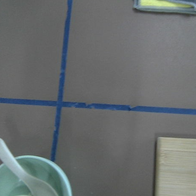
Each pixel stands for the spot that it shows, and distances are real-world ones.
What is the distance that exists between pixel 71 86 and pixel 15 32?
0.162m

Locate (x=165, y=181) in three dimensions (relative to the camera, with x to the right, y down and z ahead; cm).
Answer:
(11.1, 13.8, 32.2)

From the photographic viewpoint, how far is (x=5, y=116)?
0.376 meters

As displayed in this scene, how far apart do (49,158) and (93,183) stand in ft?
0.296

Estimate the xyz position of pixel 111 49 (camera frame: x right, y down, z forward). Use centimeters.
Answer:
(2.6, -9.2, 37.5)

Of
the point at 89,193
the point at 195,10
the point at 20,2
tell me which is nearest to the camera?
the point at 89,193

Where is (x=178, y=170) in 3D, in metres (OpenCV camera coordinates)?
(0.133, 0.120, 0.323)

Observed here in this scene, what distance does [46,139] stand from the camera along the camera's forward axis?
1.195 ft

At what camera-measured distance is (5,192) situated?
13.43 inches

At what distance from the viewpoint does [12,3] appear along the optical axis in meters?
0.405

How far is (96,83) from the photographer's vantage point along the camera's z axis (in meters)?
0.370

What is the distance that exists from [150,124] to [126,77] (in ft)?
0.316

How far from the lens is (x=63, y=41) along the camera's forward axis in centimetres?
38.5

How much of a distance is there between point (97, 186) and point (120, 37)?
27.7 centimetres

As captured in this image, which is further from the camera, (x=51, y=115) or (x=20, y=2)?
(x=20, y=2)

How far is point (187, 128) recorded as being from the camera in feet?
1.130

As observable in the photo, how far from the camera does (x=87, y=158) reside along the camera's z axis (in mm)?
353

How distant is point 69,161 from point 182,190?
19.7 centimetres

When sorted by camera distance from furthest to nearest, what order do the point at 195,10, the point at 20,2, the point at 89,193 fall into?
the point at 20,2 > the point at 195,10 > the point at 89,193

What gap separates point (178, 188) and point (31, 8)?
0.432 m

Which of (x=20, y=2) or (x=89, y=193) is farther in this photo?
(x=20, y=2)

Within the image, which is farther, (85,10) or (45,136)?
(85,10)

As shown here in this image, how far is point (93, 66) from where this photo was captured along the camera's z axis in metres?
0.374
